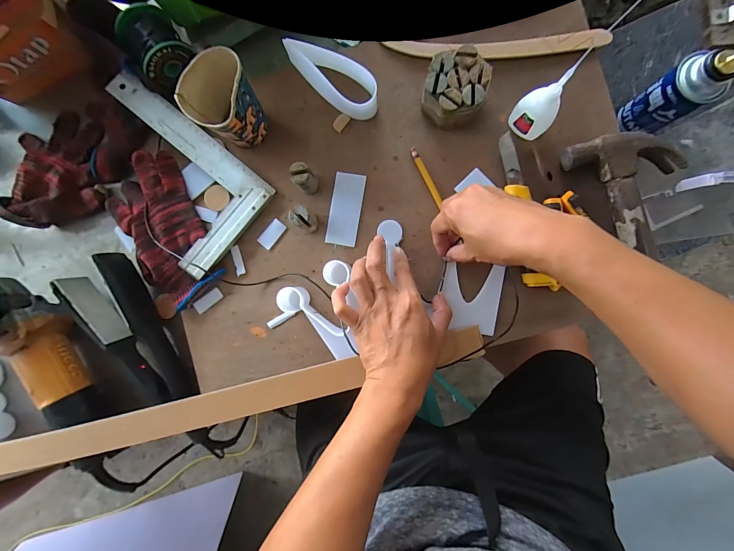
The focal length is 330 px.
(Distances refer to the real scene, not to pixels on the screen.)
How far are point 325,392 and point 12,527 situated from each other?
5.422ft

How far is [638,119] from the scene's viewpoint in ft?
1.659

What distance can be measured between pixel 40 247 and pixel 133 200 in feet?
0.557

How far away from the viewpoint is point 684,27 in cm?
57.6

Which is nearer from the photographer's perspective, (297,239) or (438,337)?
(438,337)

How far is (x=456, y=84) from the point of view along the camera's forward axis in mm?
374

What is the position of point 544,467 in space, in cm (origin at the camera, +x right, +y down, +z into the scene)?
(22.0, 23.7, 41.1)

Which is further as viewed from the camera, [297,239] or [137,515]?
[137,515]

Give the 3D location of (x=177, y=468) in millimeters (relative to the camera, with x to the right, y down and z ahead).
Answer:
(-697, 710, 1221)

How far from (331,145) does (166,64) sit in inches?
9.07

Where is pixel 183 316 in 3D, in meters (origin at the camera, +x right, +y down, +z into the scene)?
(-0.241, 0.054, 0.437)

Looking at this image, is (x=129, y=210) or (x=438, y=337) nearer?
(x=438, y=337)

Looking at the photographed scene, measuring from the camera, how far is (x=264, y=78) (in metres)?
0.444

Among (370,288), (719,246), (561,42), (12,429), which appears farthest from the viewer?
(719,246)

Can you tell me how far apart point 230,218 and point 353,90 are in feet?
0.718

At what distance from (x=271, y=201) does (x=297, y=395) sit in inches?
9.78

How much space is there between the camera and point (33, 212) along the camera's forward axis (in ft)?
1.470

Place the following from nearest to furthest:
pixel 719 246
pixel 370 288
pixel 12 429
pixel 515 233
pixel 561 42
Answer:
1. pixel 515 233
2. pixel 370 288
3. pixel 561 42
4. pixel 12 429
5. pixel 719 246

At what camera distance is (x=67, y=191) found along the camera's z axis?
0.463 metres

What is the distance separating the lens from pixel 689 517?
2.212 feet

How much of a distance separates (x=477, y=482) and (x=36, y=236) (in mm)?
673

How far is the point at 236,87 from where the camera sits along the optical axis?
0.348 meters

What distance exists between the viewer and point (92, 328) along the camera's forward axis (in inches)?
16.07
